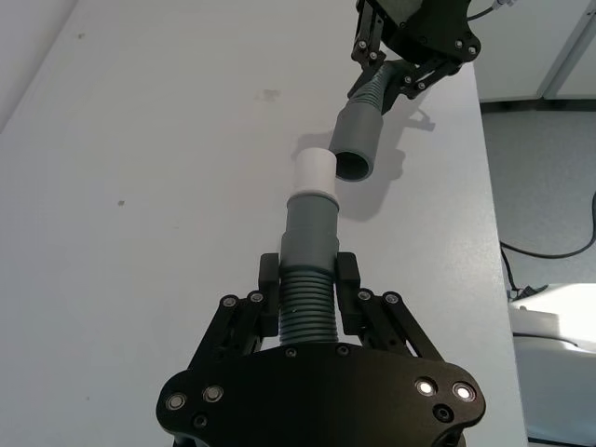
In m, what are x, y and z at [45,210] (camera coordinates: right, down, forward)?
(-0.208, -0.012, 0.299)

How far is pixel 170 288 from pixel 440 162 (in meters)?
0.263

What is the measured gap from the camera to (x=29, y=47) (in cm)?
42.9

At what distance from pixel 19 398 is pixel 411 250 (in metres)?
0.287

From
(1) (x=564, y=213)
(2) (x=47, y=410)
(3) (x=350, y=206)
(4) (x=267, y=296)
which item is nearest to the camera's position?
(4) (x=267, y=296)

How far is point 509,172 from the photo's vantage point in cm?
137.0

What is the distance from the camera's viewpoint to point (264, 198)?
316 mm

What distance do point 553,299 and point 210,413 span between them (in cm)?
98.1

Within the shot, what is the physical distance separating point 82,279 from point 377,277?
0.220 meters

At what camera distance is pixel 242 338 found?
124mm

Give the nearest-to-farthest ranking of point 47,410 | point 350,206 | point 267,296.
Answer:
point 267,296
point 47,410
point 350,206

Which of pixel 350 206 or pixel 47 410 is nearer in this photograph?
pixel 47 410

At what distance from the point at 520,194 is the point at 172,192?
53.51 inches

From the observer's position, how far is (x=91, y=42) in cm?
44.2

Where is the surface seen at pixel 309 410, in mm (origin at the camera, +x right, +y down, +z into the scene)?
(3, 44, 87)

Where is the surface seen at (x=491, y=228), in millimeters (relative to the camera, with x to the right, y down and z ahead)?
(164, 3, 308)

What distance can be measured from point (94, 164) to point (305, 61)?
25.7cm

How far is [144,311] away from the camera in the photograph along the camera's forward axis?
0.256 m

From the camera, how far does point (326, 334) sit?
0.141m

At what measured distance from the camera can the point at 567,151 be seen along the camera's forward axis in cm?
143.4

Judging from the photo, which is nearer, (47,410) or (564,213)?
(47,410)

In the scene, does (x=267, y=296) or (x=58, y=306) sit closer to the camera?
(x=267, y=296)

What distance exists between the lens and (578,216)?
49.81 inches
